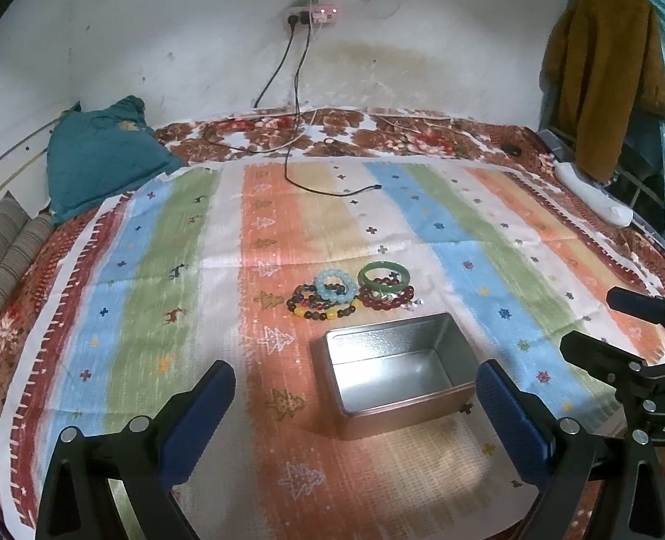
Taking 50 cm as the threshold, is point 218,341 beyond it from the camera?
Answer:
No
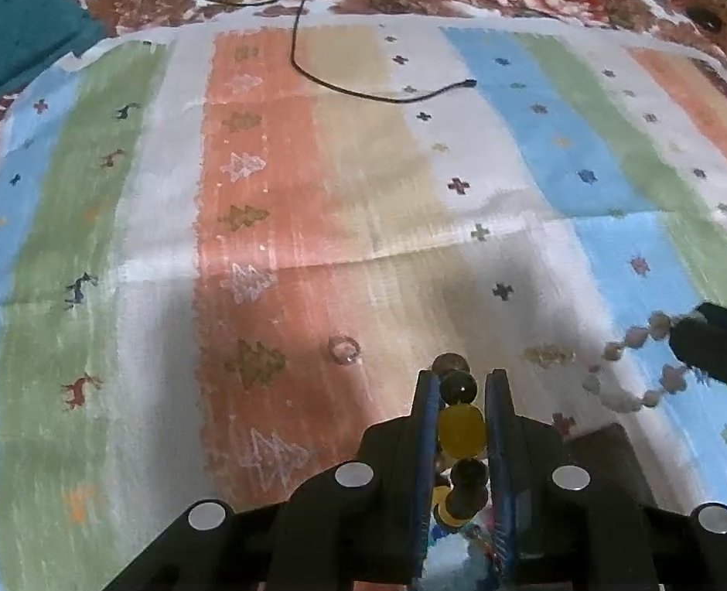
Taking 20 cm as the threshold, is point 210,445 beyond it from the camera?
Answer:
Yes
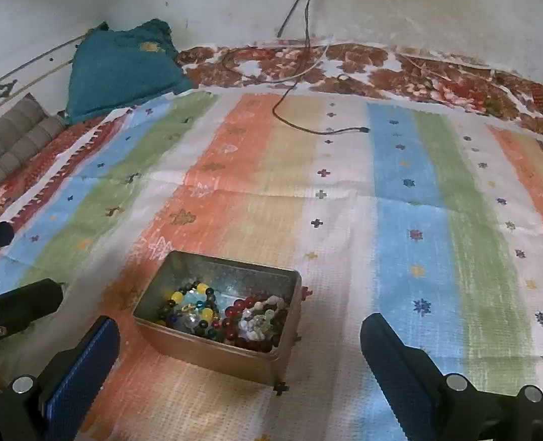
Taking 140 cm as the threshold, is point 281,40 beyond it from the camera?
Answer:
No
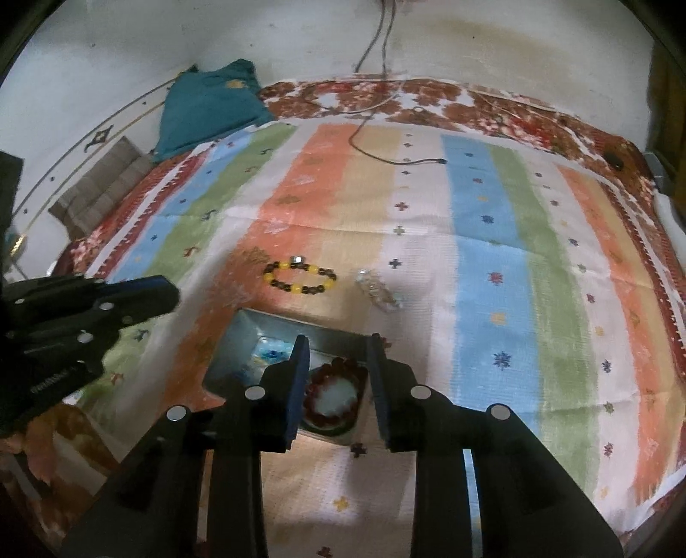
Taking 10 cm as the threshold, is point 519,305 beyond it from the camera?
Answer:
Yes
